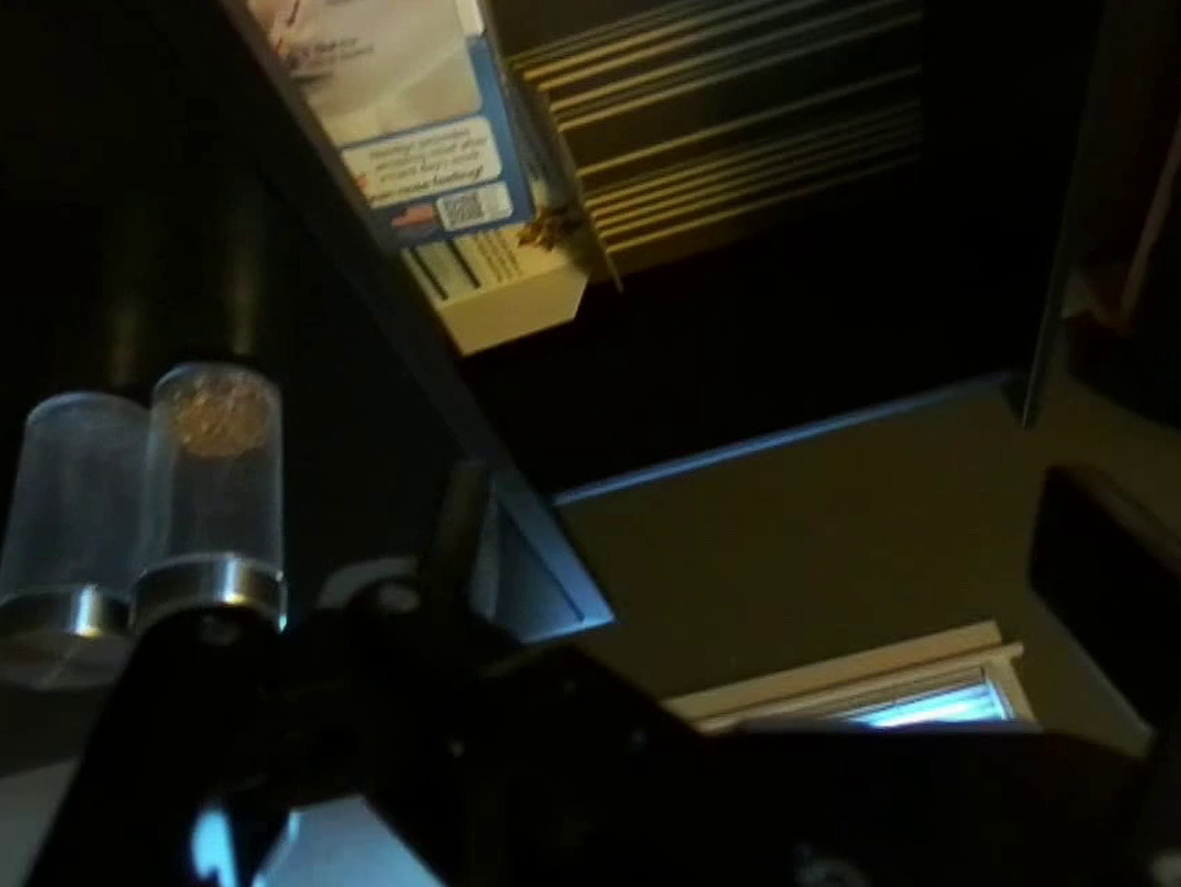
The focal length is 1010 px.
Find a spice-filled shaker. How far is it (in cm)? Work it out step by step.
Location: (213, 488)
Edge pixels: (148, 495), (282, 495)
Size in the image = 282 - 148 = 134 px
Real size ~ 4.1 cm
Depth = focal length * real size / size in the image = 1010 * 4.1 / 134 = 30.9 cm
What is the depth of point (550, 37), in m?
0.478
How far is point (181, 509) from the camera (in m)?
0.313
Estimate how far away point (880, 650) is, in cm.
184.3
